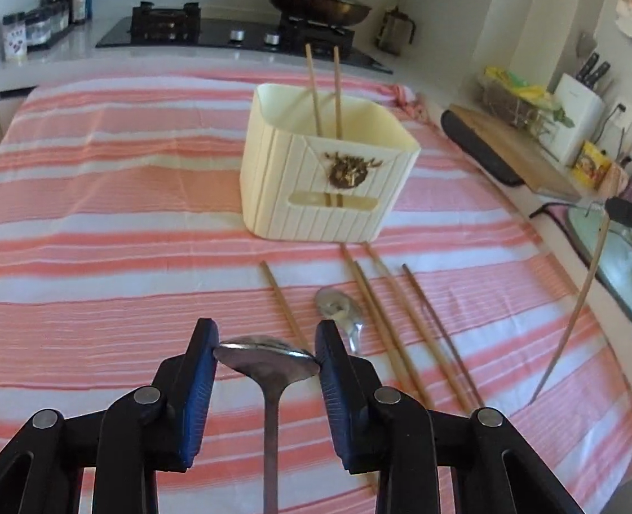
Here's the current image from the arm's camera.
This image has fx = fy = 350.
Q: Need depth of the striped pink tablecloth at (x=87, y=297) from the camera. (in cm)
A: About 24.9 centimeters from the camera.
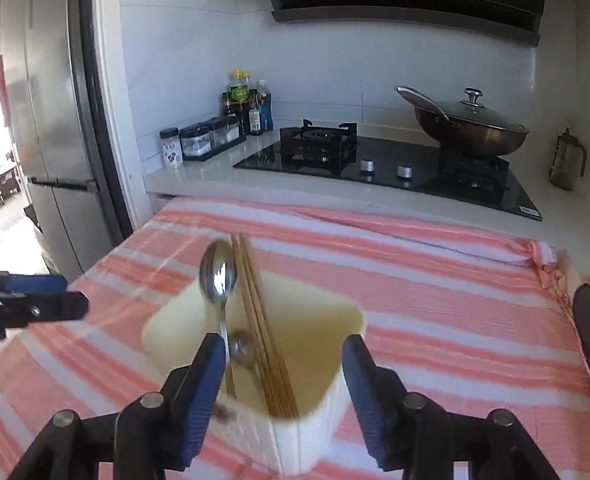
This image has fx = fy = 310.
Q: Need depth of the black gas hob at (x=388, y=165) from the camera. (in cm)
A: About 74.2 centimeters from the camera.
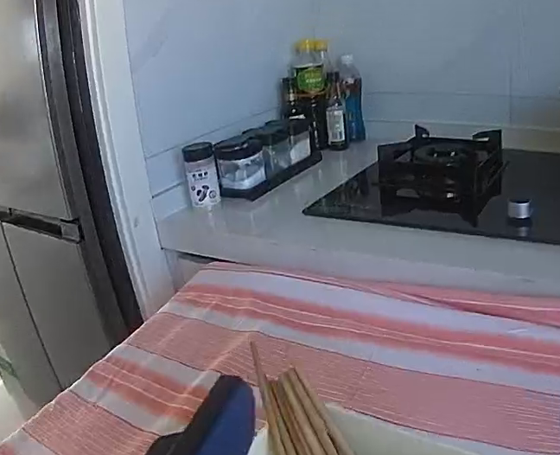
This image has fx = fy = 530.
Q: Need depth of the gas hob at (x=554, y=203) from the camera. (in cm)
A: About 72.9 centimeters from the camera.
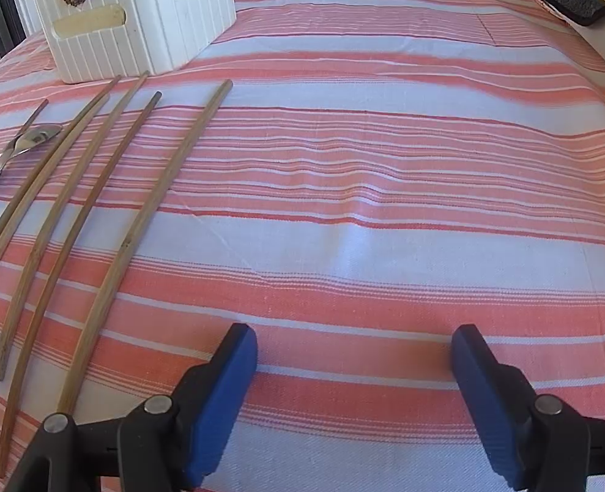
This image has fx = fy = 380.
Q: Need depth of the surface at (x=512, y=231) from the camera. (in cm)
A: About 13.7 centimeters from the camera.
